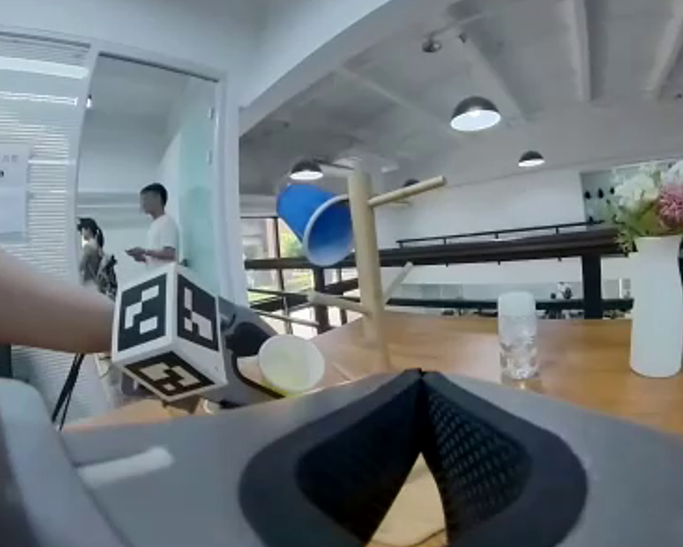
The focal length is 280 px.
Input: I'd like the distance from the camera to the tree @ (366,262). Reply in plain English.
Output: The estimated depth of the tree @ (366,262) from the camera is 9.5 inches.
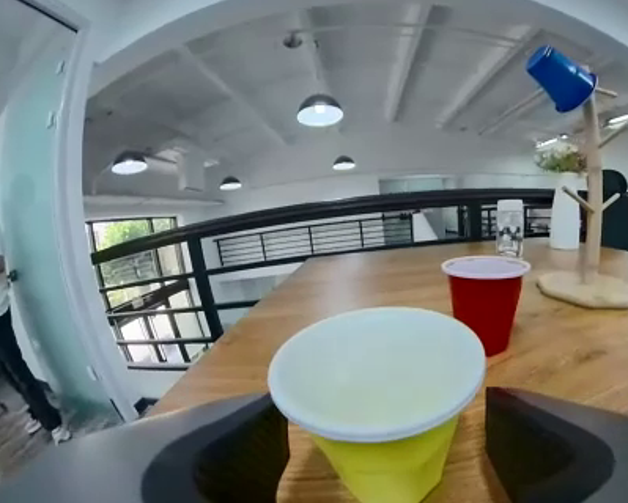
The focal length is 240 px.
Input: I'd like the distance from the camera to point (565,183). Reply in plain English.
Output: The estimated depth of point (565,183) from the camera is 16.4 inches.
